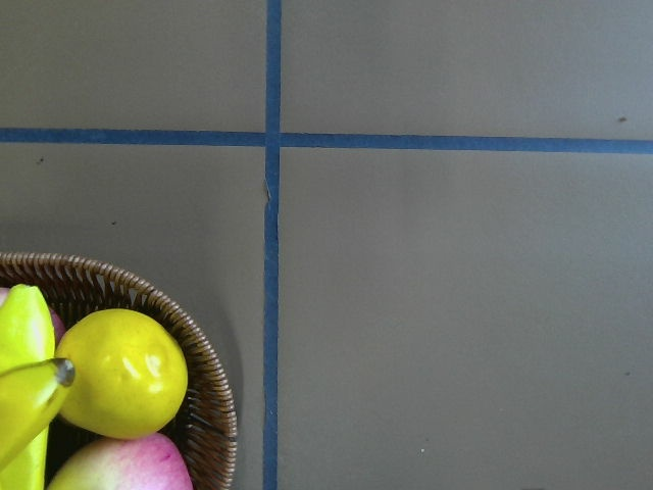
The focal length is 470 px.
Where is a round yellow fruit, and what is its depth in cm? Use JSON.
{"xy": [128, 390], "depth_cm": 25.6}
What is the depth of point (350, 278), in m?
0.343
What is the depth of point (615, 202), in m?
0.355
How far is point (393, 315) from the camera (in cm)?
34.6
